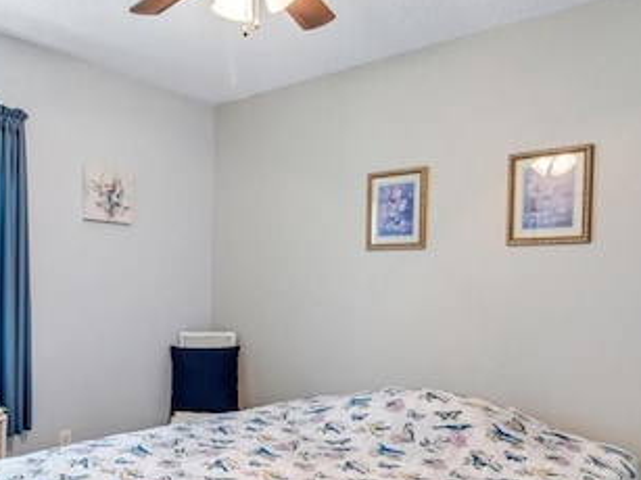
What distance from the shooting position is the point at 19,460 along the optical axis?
1.83 m

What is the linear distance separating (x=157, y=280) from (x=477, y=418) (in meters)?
2.10

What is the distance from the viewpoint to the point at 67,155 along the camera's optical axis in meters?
3.14

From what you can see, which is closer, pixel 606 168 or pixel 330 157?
pixel 606 168

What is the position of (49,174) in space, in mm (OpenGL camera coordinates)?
(-1476, 353, -3038)

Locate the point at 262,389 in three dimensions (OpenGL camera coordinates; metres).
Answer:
(-0.38, -0.96, -3.62)

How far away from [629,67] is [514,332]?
119 centimetres

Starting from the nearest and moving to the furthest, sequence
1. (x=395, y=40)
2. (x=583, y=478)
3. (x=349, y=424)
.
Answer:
(x=583, y=478) < (x=349, y=424) < (x=395, y=40)

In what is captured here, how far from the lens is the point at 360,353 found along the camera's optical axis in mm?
3249

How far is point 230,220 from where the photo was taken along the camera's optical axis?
3.91 meters

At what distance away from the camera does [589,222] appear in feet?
8.90

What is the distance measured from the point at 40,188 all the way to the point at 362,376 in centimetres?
203

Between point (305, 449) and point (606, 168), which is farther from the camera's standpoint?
point (606, 168)

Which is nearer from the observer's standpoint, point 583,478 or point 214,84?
point 583,478

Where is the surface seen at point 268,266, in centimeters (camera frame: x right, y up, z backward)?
(-35, -18, -368)

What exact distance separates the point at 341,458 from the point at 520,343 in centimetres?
108

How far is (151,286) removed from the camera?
355cm

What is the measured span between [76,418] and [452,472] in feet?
6.88

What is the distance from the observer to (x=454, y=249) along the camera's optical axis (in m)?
3.03

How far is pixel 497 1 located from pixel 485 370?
64.5 inches

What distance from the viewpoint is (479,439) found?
7.65 feet

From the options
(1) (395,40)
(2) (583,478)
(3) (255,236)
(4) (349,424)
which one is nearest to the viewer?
(2) (583,478)

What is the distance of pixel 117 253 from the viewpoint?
3.37m
